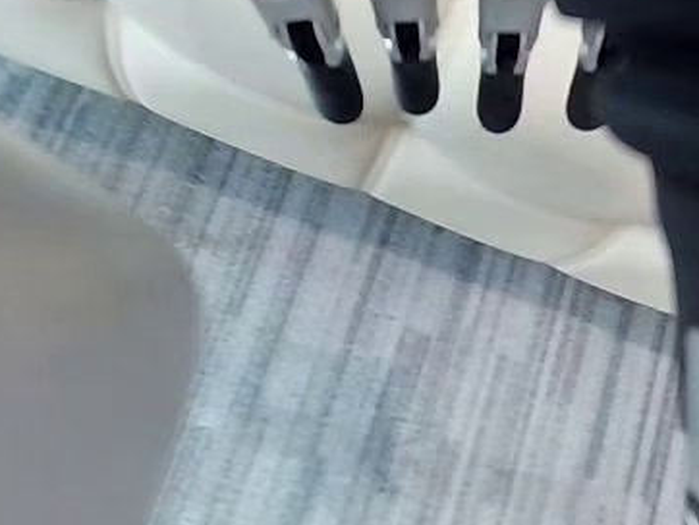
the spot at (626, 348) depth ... 668 mm
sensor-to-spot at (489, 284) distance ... 666 mm
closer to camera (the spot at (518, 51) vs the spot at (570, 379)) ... the spot at (518, 51)
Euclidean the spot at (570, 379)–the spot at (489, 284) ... 149 mm
